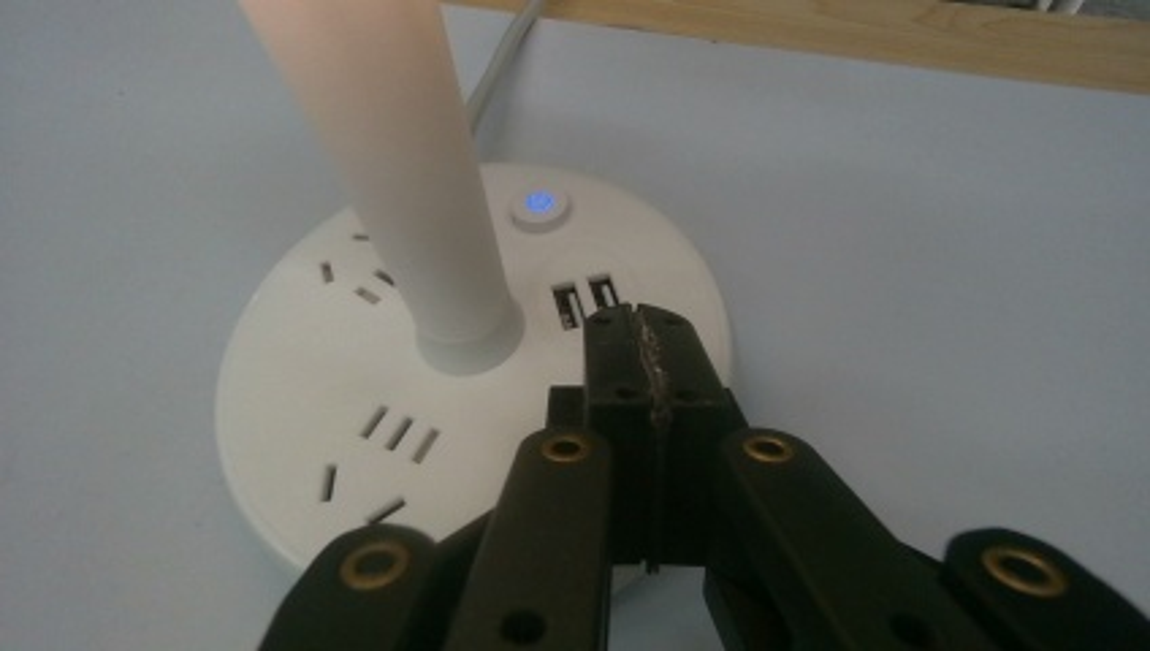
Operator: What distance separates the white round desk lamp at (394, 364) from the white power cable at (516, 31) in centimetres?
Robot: approximately 19.0cm
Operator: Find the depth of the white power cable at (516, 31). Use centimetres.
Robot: approximately 25.8cm
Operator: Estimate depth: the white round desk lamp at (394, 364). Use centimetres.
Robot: approximately 12.8cm
